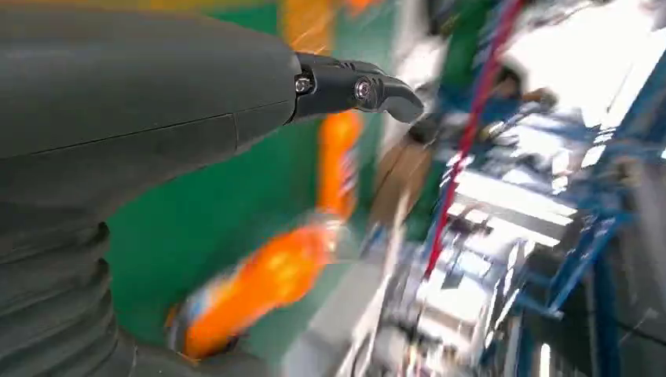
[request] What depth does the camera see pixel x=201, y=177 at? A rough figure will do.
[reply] 17 inches.
